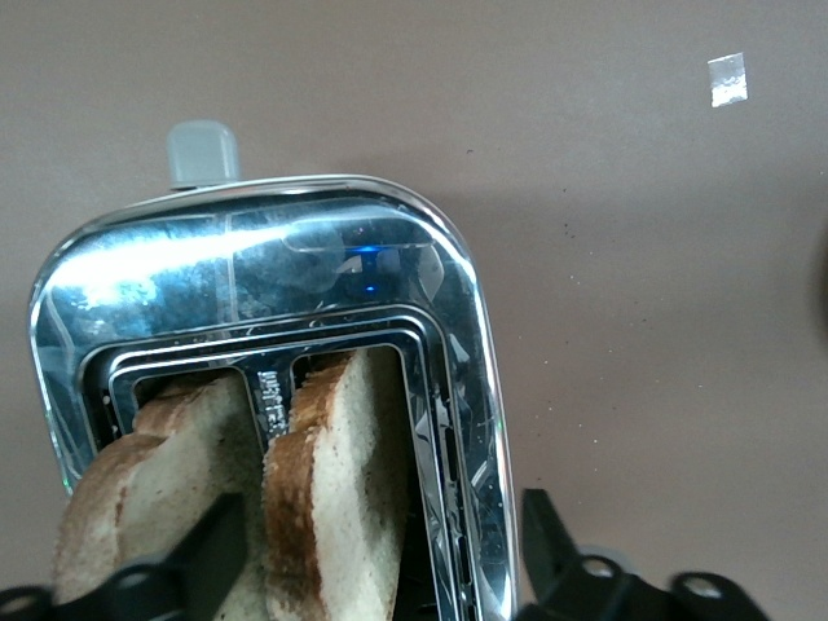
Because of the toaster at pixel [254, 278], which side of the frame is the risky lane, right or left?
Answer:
left
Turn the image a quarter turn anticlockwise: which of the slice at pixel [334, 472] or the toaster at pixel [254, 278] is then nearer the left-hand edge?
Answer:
the toaster
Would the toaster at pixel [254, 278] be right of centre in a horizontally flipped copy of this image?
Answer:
yes
